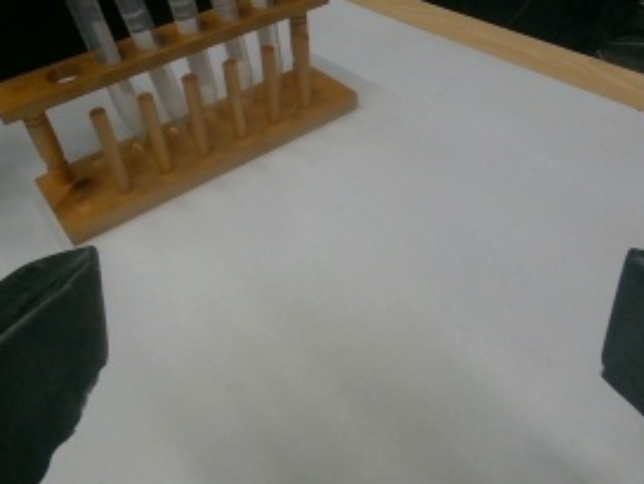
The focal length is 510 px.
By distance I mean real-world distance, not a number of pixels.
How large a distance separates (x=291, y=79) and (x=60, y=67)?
0.177 m

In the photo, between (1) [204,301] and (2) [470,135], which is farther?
(2) [470,135]

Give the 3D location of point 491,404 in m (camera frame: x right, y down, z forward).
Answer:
(0.078, 0.075, 0.239)

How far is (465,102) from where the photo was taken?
0.418 meters

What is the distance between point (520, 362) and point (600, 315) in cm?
5.5

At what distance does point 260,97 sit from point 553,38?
143.4 cm

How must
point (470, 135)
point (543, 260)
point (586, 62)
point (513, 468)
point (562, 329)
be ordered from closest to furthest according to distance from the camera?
1. point (513, 468)
2. point (562, 329)
3. point (543, 260)
4. point (470, 135)
5. point (586, 62)

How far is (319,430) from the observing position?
0.232m

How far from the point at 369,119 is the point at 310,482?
0.916ft

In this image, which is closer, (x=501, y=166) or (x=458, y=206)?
(x=458, y=206)

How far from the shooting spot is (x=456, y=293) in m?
0.284

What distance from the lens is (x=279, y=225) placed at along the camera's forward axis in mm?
326

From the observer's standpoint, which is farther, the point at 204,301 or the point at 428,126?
the point at 428,126

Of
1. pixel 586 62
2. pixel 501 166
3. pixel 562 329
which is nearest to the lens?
pixel 562 329

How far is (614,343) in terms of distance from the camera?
0.084 metres

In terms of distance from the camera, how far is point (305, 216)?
33.2cm

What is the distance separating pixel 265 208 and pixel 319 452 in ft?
0.540

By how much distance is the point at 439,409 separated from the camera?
0.238 m

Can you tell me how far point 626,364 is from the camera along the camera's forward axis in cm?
8.2

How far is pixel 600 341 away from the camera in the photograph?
261 millimetres

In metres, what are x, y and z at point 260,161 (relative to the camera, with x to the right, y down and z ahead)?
(-0.045, -0.059, 0.374)

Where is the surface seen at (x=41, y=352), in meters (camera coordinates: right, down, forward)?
(-0.037, 0.014, 0.065)

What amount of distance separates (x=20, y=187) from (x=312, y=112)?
223 mm
